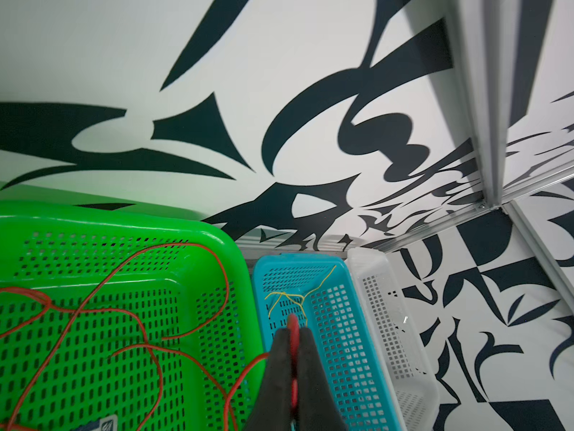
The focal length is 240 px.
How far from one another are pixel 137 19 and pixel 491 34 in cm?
22.1

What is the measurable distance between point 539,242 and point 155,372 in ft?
3.011

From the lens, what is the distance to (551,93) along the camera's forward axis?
29.1cm

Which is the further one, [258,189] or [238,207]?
[238,207]

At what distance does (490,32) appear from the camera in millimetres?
157

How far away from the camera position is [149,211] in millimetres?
283

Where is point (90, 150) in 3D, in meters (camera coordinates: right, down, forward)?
(-0.153, -0.048, 0.187)

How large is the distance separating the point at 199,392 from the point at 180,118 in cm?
29.0

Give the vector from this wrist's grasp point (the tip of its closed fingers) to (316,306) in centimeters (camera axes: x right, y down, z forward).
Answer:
(6.3, 13.3, 42.3)

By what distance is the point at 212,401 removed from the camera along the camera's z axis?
0.939ft

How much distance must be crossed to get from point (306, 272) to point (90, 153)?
1.168 ft

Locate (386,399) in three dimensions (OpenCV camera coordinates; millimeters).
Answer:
(173, 298, 426)

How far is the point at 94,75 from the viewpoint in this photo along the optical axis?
142 millimetres

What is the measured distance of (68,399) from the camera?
221mm

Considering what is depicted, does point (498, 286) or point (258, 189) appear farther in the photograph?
point (498, 286)

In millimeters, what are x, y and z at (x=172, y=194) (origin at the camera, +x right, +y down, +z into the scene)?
(-127, -22, 267)

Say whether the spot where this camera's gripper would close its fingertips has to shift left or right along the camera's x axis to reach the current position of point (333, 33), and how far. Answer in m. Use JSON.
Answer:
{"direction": "right", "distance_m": 0.030}

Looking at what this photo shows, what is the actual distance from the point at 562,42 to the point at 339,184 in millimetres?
255

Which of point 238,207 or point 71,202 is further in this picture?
point 238,207

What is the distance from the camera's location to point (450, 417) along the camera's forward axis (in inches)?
29.67

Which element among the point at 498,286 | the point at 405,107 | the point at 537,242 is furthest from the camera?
the point at 498,286

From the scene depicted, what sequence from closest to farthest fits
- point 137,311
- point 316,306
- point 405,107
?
1. point 405,107
2. point 137,311
3. point 316,306

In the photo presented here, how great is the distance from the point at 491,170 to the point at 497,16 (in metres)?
0.328

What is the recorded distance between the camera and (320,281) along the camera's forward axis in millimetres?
514

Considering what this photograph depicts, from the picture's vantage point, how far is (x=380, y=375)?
437 mm

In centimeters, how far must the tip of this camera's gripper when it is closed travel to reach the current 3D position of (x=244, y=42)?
16.1

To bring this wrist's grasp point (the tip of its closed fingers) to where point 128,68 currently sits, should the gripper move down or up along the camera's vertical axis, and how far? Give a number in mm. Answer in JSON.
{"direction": "up", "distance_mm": 131}
